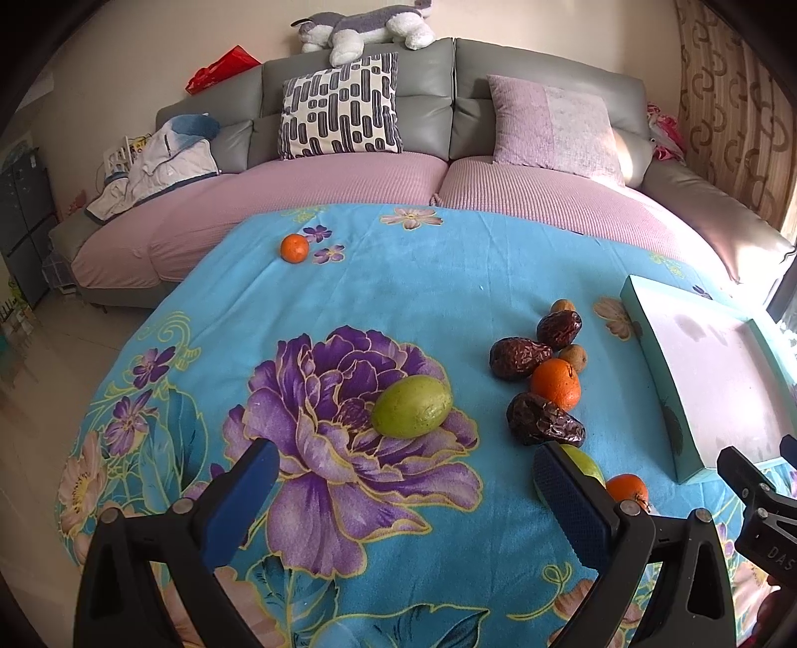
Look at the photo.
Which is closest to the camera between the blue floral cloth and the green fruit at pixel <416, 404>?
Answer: the blue floral cloth
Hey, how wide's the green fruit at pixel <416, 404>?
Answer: 3.7cm
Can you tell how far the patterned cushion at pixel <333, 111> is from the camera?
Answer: 67.7cm
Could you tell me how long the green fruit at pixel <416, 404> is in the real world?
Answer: 5.2cm
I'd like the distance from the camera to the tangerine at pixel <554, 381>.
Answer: 18.9cm
